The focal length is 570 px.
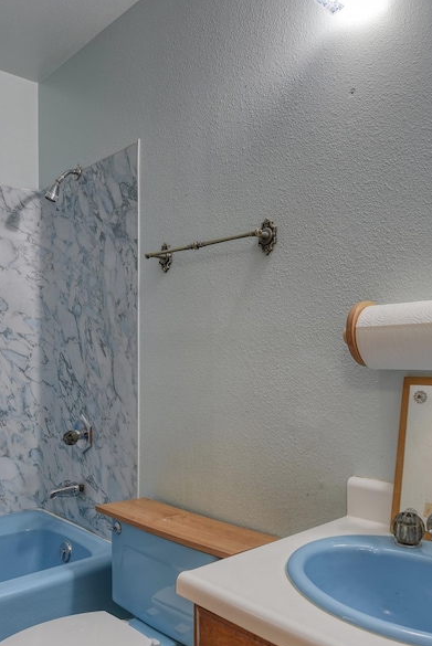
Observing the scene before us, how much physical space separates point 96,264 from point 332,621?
1813 mm

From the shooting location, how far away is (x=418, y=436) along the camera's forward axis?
4.00 ft

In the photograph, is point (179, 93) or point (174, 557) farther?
point (179, 93)

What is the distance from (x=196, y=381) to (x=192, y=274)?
0.35m

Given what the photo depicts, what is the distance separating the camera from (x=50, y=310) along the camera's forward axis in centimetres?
266

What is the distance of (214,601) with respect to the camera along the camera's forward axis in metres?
0.92

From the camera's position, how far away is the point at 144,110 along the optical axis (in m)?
2.09

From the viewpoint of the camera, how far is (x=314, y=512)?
1432 mm

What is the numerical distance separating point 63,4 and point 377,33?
1.33 metres

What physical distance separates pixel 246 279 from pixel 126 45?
114 cm

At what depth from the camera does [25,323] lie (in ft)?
8.82

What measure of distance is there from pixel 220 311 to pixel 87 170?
1.04m

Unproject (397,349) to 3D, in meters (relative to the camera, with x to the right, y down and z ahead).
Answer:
(0.37, 0.06, 1.17)

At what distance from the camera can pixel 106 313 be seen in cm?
227

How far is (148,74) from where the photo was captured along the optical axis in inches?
81.3

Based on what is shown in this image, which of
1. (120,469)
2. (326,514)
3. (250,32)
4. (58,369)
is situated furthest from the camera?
(58,369)

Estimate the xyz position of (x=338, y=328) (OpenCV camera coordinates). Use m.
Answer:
(0.30, 0.02, 1.42)

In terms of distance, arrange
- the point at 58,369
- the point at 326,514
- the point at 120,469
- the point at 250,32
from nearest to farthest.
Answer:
the point at 326,514 < the point at 250,32 < the point at 120,469 < the point at 58,369

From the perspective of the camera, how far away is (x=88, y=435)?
7.70ft

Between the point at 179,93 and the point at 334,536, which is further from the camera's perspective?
the point at 179,93

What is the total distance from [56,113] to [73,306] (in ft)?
2.97

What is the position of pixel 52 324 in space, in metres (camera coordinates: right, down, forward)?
(-0.77, 0.01, 2.64)

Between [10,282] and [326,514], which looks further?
[10,282]
